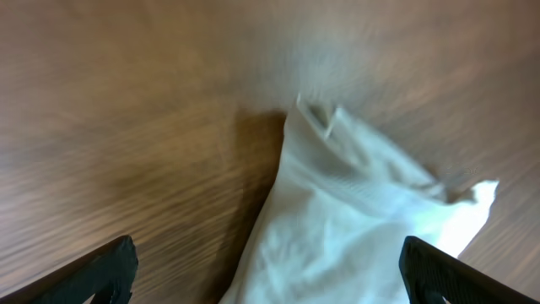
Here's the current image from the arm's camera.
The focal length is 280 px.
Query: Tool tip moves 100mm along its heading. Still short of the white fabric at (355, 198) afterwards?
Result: no
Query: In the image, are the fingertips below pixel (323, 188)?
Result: yes
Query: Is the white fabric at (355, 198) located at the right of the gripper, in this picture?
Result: yes
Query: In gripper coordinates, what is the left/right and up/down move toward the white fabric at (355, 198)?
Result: 56mm right, 34mm down
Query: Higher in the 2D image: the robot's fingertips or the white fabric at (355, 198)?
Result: the white fabric at (355, 198)
